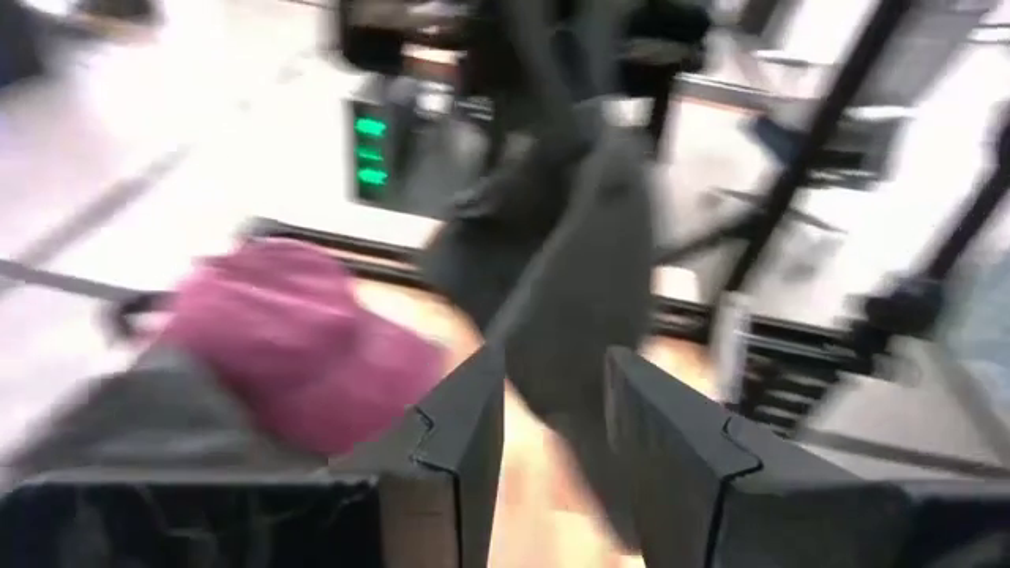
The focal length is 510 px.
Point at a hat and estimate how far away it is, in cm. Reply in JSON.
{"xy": [327, 369], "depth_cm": 39.3}
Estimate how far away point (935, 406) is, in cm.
198.2
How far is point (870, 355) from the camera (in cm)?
77.0
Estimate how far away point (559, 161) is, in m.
0.218
